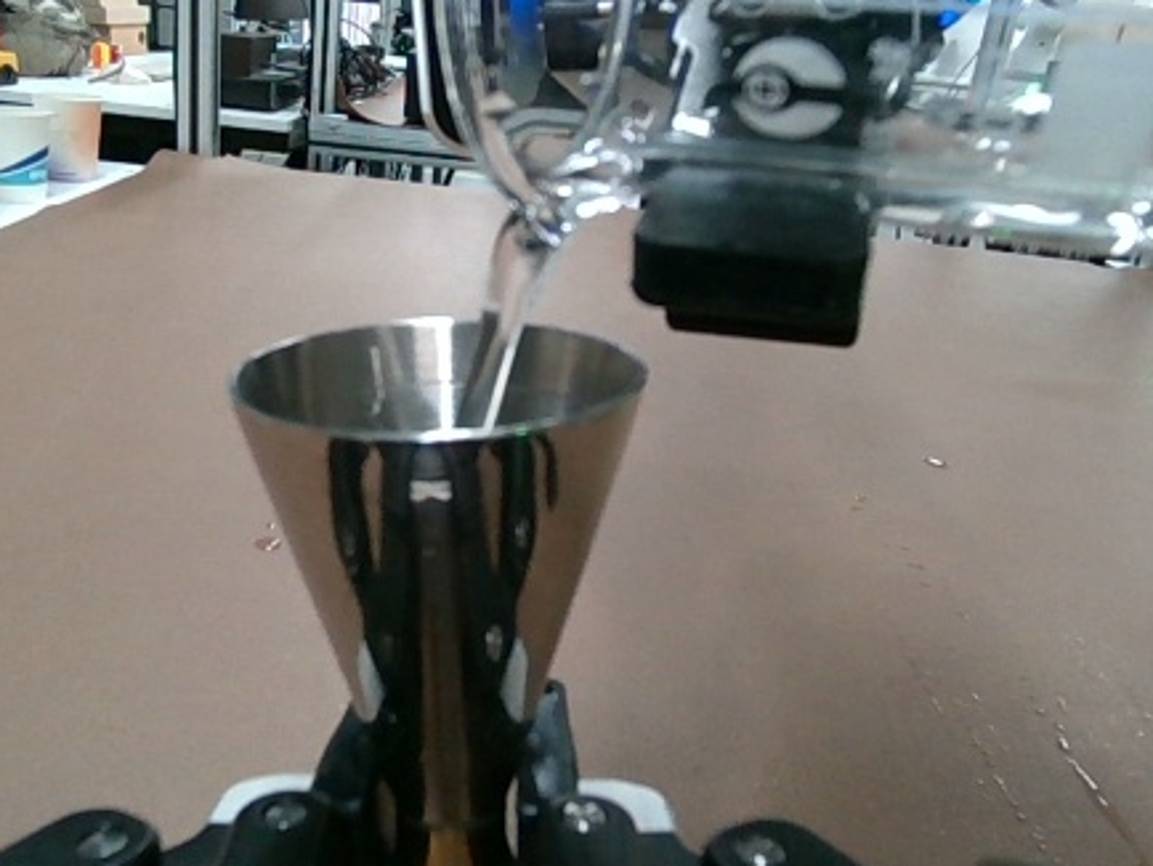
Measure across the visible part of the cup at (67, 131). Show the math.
Physical size ≈ 8.4 cm
Opposite edges: (67, 96), (67, 179)
Apparent size = 179 - 96 = 83 px
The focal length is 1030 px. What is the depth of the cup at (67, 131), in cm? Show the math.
Depth = focal length * physical size / apparent size = 1030 * 8.4 / 83 = 104.2 cm
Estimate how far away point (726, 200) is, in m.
0.140
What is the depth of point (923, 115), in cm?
13.2
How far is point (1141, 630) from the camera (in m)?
0.423
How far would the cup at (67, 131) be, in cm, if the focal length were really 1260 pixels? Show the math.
Depth = focal length * physical size / apparent size = 1260 * 8.4 / 83 = 127.5 cm
